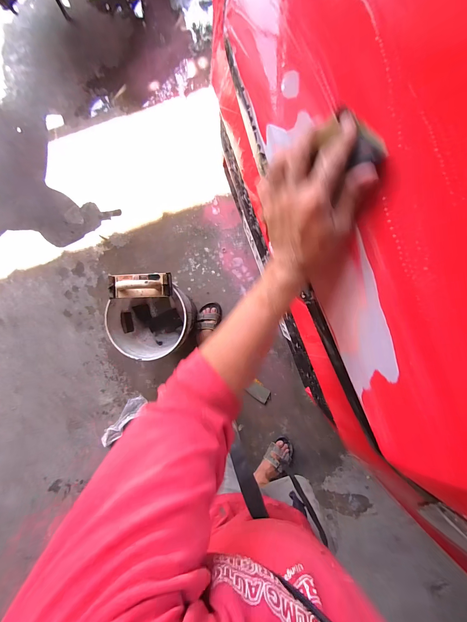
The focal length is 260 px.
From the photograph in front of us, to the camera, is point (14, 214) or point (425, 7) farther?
point (14, 214)

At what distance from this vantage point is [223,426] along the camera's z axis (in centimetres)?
30.9

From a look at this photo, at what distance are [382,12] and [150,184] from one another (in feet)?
4.05

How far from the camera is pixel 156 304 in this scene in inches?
42.61

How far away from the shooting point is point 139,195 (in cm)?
130.8

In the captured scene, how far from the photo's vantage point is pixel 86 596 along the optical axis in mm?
139

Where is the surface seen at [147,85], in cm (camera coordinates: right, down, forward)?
(-41.7, -109.4, 126.8)

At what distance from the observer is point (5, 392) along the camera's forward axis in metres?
1.32

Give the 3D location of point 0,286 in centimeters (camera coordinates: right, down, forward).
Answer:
(-116.9, -12.4, 131.3)

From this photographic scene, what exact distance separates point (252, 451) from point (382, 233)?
1.23 meters

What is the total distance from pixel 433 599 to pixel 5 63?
3.28 meters

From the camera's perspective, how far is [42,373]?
4.504 feet

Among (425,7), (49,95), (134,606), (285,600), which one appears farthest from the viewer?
(49,95)

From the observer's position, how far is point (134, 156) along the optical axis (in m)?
1.29

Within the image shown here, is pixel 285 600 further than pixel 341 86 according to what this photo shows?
No

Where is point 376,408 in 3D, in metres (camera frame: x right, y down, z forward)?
(0.197, 0.134, 0.361)

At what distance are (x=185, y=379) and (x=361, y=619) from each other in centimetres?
28.4

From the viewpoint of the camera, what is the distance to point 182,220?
125.5cm

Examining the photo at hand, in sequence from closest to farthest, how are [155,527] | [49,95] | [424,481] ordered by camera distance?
[155,527], [424,481], [49,95]

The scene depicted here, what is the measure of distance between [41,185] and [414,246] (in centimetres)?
161.6

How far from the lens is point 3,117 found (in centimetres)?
129.9

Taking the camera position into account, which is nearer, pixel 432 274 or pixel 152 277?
pixel 432 274

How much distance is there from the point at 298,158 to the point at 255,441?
1259mm
